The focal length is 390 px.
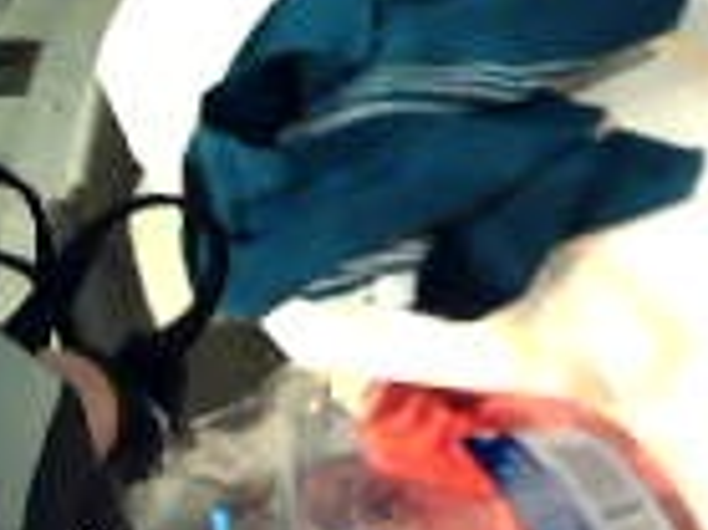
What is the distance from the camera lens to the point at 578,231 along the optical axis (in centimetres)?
17.3

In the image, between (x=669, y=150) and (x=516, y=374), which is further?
(x=516, y=374)

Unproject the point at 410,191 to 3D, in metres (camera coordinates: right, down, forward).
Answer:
(0.028, -0.038, 0.199)

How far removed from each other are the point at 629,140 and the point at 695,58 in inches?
2.61

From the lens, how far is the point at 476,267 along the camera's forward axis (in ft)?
0.65

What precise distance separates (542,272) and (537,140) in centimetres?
7.6

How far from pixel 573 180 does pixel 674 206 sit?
5.8 cm

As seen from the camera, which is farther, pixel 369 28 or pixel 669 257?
pixel 369 28

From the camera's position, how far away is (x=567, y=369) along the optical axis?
7.60 inches

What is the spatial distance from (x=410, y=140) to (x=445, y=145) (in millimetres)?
20

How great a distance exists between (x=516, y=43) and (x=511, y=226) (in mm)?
94

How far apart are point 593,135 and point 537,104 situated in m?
0.03

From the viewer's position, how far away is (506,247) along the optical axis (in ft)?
0.61

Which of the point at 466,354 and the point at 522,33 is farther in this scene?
the point at 466,354

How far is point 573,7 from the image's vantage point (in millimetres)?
142

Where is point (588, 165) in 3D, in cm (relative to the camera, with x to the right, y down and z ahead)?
(11.0, -5.1, 16.0)

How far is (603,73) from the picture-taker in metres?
0.17

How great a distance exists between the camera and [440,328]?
24.4cm

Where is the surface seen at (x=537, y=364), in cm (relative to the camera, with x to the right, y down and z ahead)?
(10.5, 5.9, 20.5)

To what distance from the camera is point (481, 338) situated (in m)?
0.23

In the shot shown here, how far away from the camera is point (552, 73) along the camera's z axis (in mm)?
164
